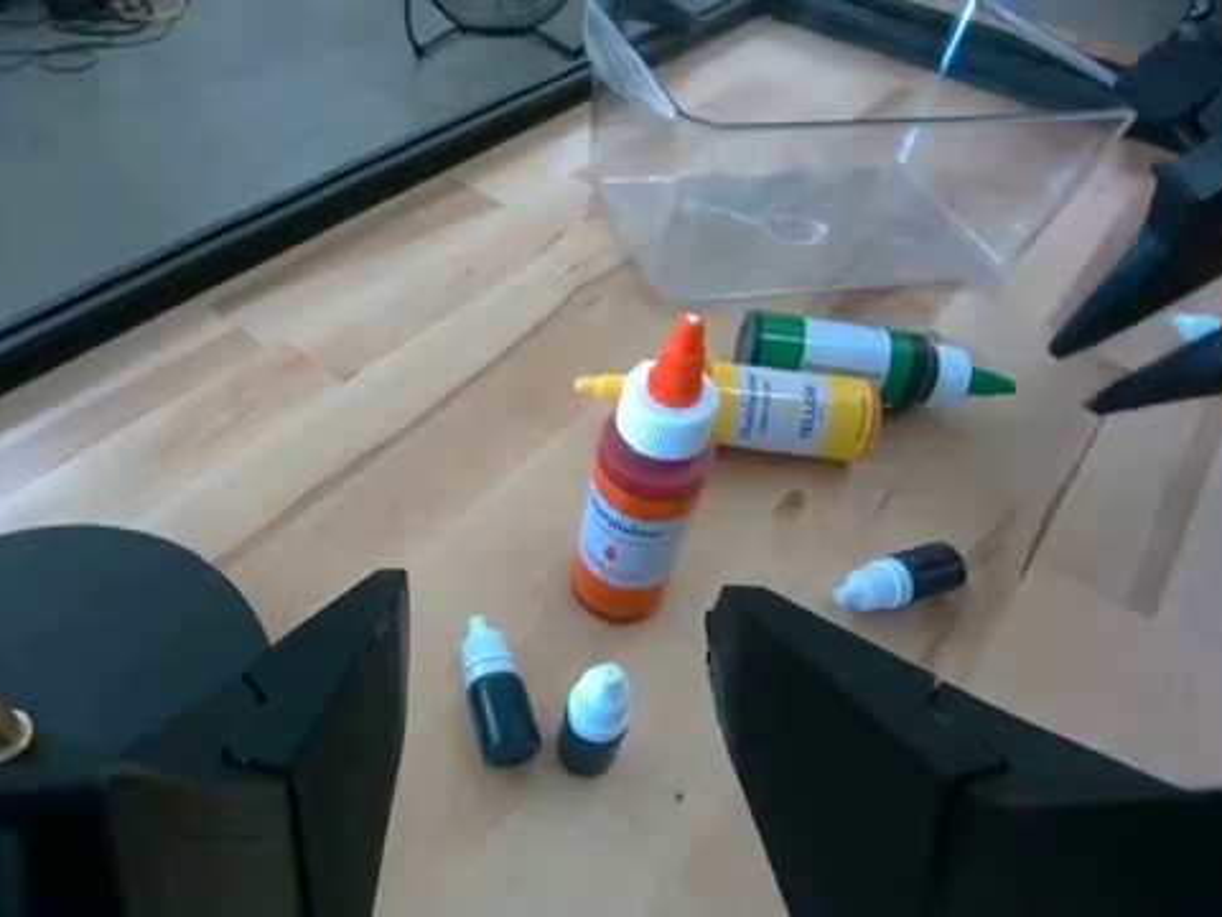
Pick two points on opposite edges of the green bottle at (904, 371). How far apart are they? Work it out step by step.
True size ≈ 13.5 cm
Edge pixels: (738, 348), (1015, 387)
Size in the image = √((1015 − 738)² + (387 − 348)²) = 280 px
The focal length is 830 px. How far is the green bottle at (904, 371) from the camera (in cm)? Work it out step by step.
Distance = focal length × true size ÷ size in the image = 830 × 13.5 ÷ 280 = 40.0 cm
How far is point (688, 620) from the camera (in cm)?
31.5
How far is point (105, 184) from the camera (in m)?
2.014
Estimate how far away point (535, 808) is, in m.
0.264
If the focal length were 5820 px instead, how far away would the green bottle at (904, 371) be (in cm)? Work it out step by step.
Distance = focal length × true size ÷ size in the image = 5820 × 13.5 ÷ 280 = 280.6 cm
